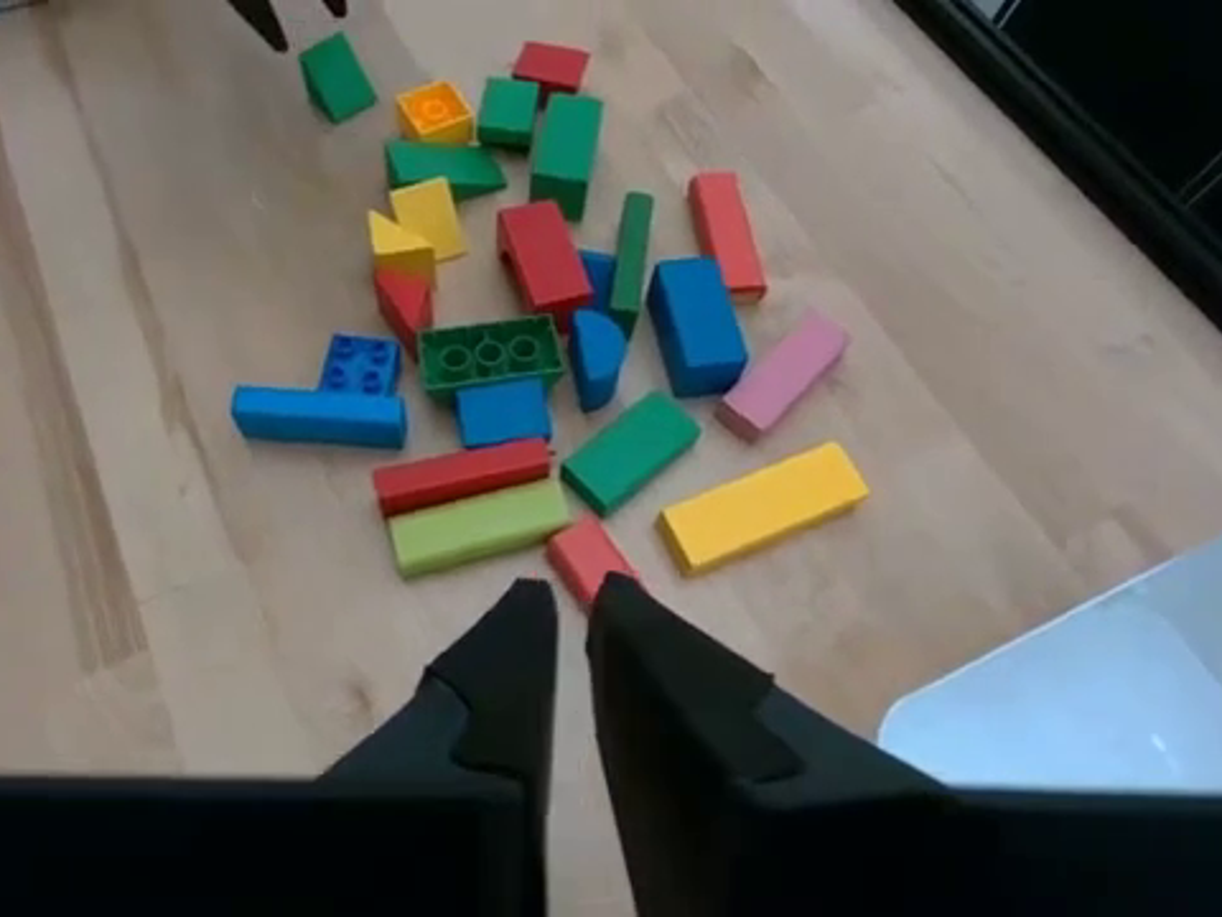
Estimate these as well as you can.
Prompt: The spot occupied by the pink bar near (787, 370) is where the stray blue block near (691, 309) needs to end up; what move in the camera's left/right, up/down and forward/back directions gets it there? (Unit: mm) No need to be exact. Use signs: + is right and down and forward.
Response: [+47, +28, +4]

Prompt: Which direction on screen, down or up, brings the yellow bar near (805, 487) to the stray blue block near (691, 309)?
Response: up

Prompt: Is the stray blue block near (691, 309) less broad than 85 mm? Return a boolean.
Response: True

